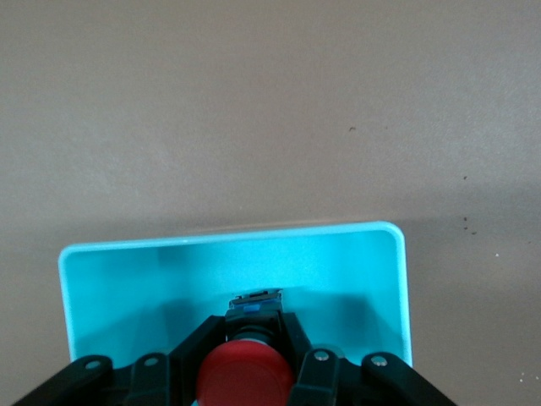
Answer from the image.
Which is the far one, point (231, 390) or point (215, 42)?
point (215, 42)
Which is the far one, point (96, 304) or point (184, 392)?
point (96, 304)
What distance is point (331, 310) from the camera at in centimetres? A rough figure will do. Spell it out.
nineteen centimetres
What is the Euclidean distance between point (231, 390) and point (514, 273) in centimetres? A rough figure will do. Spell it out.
seventeen centimetres
